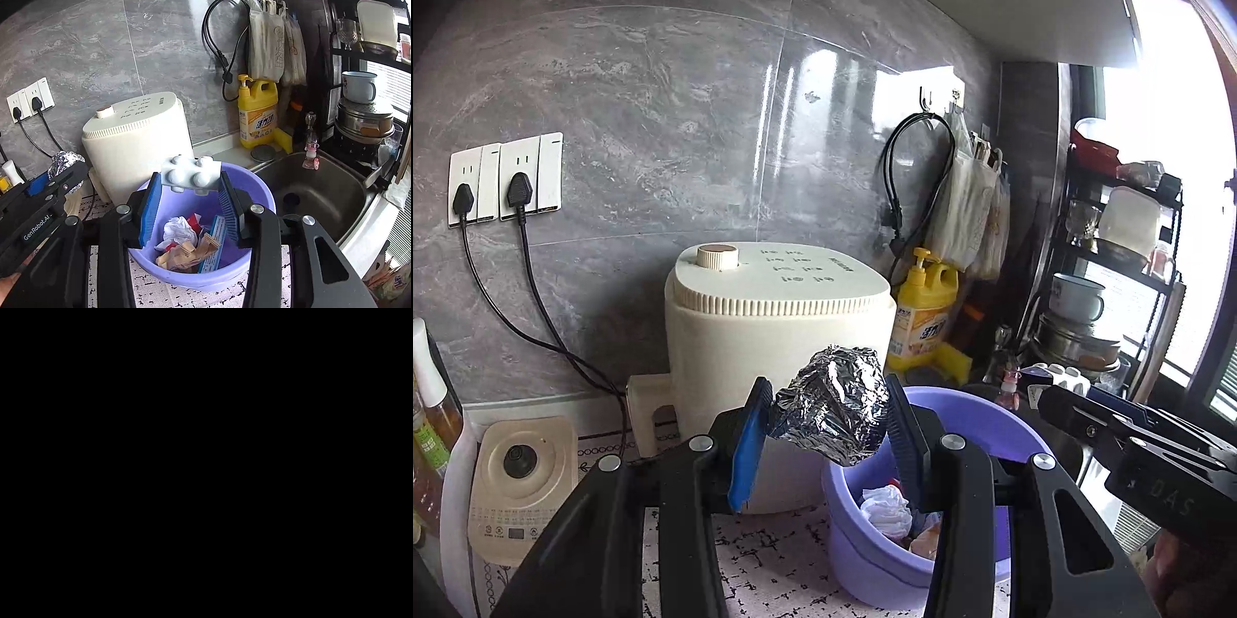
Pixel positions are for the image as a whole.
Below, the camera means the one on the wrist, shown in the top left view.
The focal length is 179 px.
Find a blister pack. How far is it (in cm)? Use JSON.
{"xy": [191, 174], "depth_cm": 11.7}
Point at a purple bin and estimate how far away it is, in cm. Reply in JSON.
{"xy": [258, 192], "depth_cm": 22.0}
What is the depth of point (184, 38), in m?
0.452
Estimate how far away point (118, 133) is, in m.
0.258
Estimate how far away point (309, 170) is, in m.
0.488
